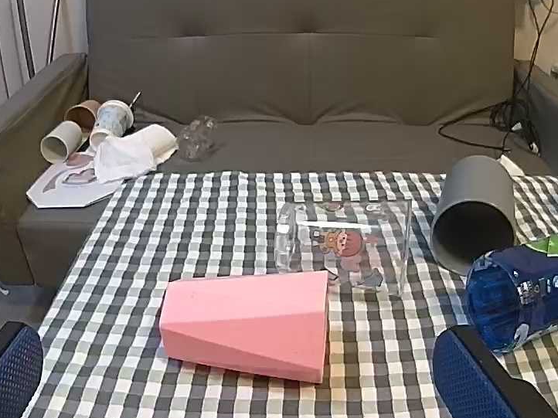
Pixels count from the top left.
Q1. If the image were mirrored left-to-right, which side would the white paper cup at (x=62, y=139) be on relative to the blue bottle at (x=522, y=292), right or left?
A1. right

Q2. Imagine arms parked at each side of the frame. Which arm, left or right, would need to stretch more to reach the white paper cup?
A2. right

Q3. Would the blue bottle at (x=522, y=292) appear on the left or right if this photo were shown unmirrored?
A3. right

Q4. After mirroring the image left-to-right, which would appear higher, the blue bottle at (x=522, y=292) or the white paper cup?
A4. the white paper cup

